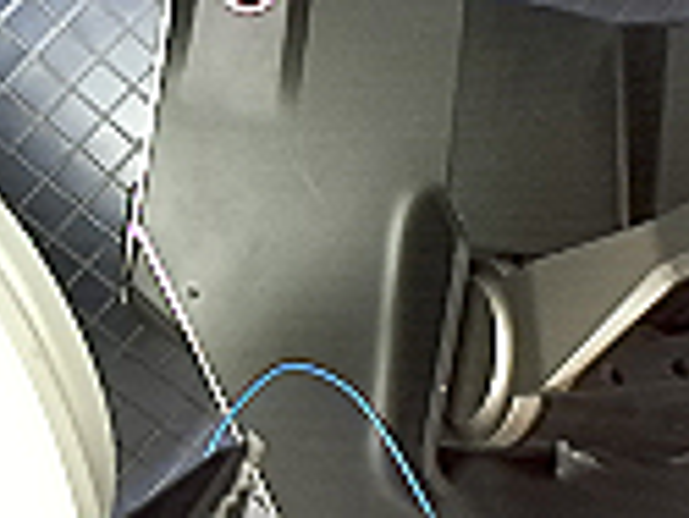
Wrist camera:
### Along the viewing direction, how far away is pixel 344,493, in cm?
36.0 cm.

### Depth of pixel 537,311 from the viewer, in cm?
28.9 cm.

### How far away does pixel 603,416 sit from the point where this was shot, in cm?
31.4 cm.

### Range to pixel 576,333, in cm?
26.4 cm.

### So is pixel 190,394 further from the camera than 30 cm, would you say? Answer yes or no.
Yes.

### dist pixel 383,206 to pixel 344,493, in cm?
21.5 cm.

